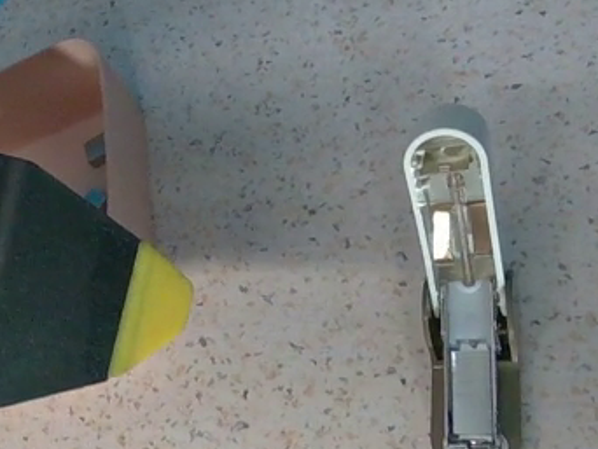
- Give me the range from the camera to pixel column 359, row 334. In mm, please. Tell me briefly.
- Relative to the camera, pixel column 359, row 334 sits at a depth of 246 mm.
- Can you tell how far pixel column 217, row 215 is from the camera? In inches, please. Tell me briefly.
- The camera is separated from pixel column 217, row 215 by 11.4 in.
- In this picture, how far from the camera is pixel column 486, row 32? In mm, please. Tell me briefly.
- Relative to the camera, pixel column 486, row 32 sits at a depth of 276 mm.
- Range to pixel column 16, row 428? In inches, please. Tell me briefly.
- Pixel column 16, row 428 lies at roughly 11.3 in from the camera.
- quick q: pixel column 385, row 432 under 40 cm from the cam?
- Yes
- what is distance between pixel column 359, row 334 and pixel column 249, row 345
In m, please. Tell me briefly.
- The distance from pixel column 359, row 334 to pixel column 249, row 345 is 0.044 m.
